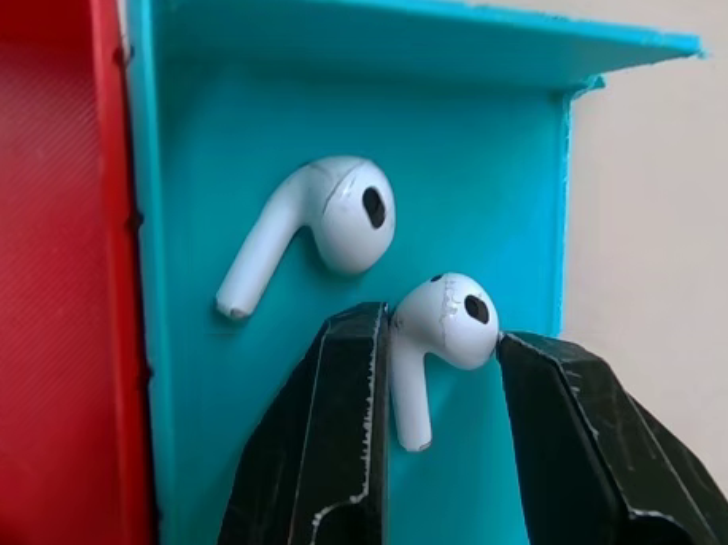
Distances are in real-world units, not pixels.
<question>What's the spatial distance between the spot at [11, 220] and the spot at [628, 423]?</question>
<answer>8.0 centimetres</answer>
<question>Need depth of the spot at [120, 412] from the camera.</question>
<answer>6.6 centimetres</answer>
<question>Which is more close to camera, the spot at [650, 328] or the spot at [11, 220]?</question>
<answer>the spot at [11, 220]</answer>
